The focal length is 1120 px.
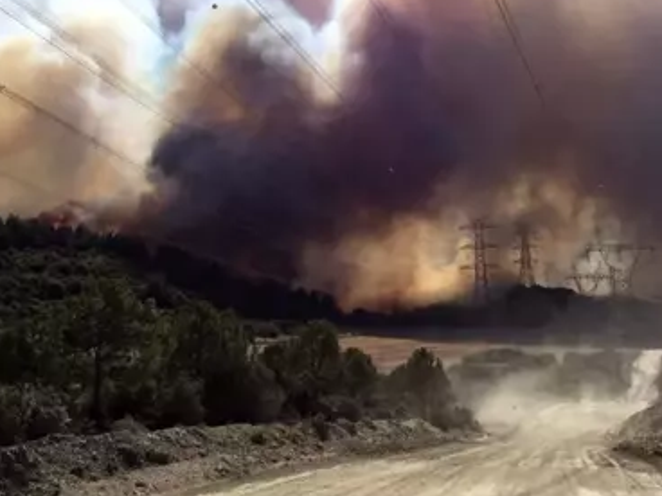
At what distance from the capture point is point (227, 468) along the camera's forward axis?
114 ft

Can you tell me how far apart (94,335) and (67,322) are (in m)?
1.17

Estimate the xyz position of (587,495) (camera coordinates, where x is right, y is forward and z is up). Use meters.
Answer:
(6.69, 29.30, -6.45)

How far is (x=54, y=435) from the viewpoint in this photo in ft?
105

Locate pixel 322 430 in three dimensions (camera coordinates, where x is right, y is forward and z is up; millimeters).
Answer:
(-352, 49677, -8054)

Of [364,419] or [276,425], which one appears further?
[364,419]

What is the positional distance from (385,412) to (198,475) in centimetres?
3630

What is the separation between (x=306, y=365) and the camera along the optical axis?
62557 millimetres

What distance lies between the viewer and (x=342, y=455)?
44884 millimetres

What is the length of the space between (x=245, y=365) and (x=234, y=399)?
6.48ft

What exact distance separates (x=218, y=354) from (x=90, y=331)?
1010 cm

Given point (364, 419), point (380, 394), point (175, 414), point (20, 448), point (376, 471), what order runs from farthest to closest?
point (380, 394)
point (364, 419)
point (175, 414)
point (376, 471)
point (20, 448)

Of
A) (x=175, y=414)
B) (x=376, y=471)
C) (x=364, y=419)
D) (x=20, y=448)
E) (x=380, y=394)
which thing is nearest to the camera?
(x=20, y=448)

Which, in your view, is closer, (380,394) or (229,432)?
(229,432)

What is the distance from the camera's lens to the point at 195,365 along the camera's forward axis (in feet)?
162

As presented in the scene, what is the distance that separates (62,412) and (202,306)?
58.3ft

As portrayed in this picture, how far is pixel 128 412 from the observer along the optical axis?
138 feet

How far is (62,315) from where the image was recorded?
135 ft

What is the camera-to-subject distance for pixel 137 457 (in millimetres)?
32290

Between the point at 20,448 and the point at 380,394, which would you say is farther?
the point at 380,394

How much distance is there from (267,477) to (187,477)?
117 inches

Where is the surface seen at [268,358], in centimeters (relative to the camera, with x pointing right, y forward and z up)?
(-331, 6000, -590)

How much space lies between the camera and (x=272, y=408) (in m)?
49.7
